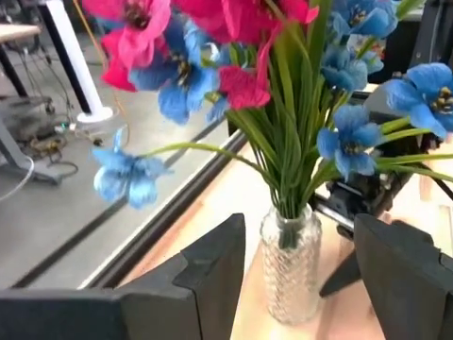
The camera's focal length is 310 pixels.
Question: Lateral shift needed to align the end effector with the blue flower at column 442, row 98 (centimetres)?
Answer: Right by 5.2 cm.

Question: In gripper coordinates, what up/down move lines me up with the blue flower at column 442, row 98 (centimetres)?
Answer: Up by 4.3 cm.

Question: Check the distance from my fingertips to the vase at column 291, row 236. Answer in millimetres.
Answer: 141 mm.

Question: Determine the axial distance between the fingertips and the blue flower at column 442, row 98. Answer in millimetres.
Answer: 19 mm.

